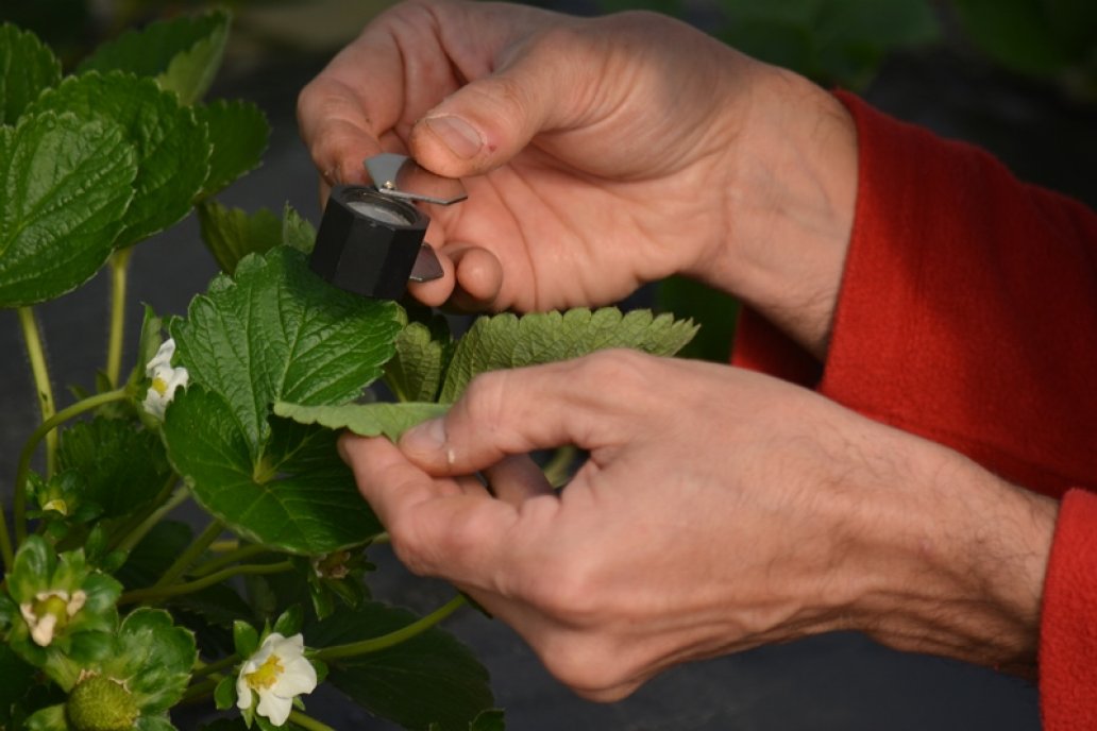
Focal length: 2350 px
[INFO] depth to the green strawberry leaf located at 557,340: 56.0 cm
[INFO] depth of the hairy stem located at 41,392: 56.8 cm
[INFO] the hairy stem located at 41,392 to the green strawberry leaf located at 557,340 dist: 12.5 cm
